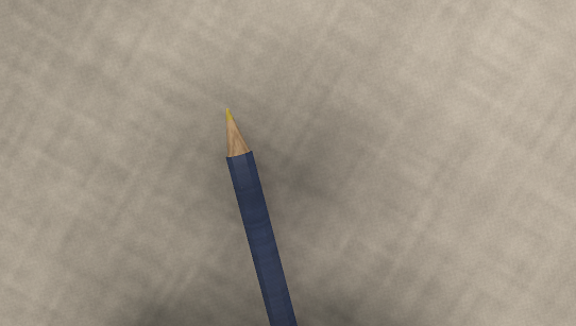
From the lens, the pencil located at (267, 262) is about 183 millimetres away.
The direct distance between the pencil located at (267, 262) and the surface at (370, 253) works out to 43 millimetres.
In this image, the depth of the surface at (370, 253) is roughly 194 millimetres.
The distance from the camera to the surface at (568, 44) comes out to 186 millimetres.
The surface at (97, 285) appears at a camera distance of 191 millimetres.
